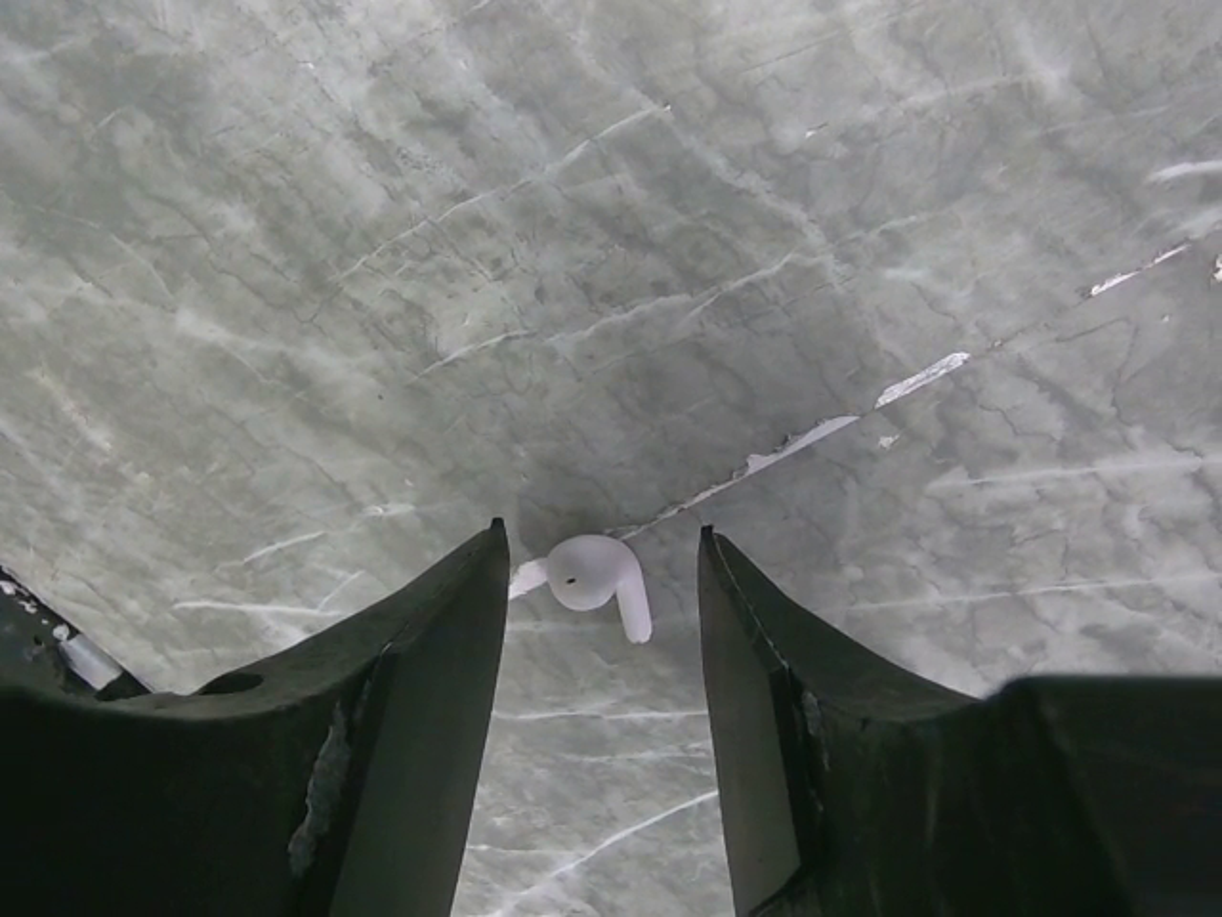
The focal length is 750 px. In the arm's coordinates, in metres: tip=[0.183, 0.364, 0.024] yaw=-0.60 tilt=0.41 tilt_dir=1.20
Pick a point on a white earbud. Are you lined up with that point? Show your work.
White earbud: at (592, 568)
Spot straight below the gripper: (601, 534)
Offset right in the picture ≈ 0.000 m
Offset up in the picture ≈ -0.005 m
Picture right, in the arm's axes = (cos(yaw), sin(yaw)) = (cos(-0.60), sin(-0.60)) = (0.825, -0.565)
Picture up, in the arm's axes = (-sin(yaw), cos(yaw)) = (0.565, 0.825)
Move = offset right × picture right + offset up × picture up = 0.000 × (0.825, -0.565) + (-0.005) × (0.565, 0.825) = (-0.003, -0.004) m
Goal = tip + move = (0.183, 0.364) + (-0.003, -0.004) = (0.180, 0.360) m
Distance to move = √((-0.003)² + (-0.004)²) = 0.005 m
Lined up (within 0.02 m)? 0.005 < 0.02, so yes
